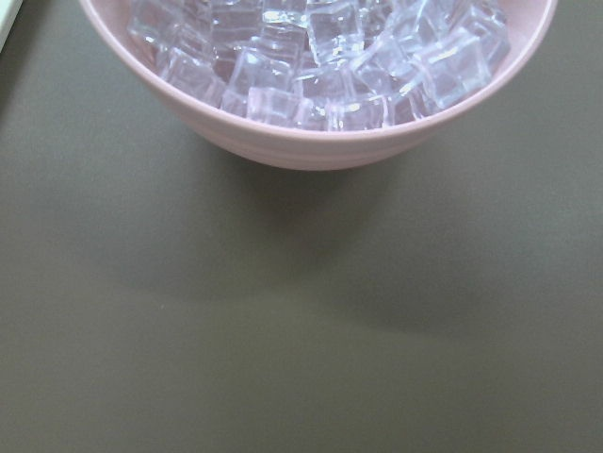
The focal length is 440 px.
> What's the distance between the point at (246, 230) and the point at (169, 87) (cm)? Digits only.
9.9
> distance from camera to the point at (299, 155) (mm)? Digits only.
173
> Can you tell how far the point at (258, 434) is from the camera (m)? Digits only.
0.213
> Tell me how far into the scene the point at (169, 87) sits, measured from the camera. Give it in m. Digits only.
0.156
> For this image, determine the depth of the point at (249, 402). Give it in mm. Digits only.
217
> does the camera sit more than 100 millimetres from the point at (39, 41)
yes
